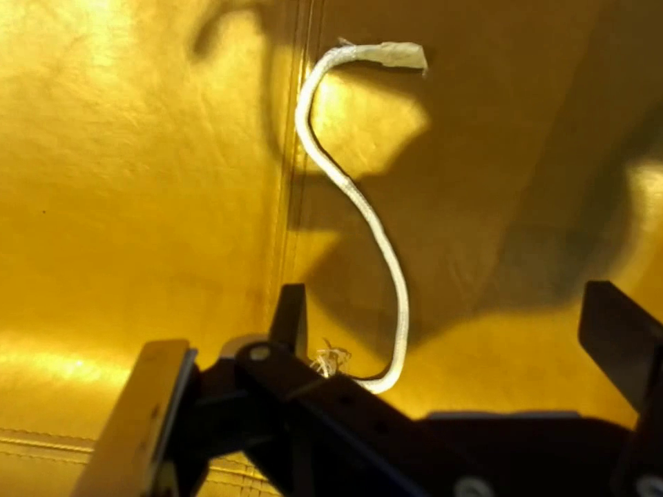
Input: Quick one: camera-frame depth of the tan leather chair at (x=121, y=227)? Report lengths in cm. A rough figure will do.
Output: 28 cm.
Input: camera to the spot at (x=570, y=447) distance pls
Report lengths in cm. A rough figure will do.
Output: 9 cm.
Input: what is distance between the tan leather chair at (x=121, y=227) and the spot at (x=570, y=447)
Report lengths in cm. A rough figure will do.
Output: 26 cm.
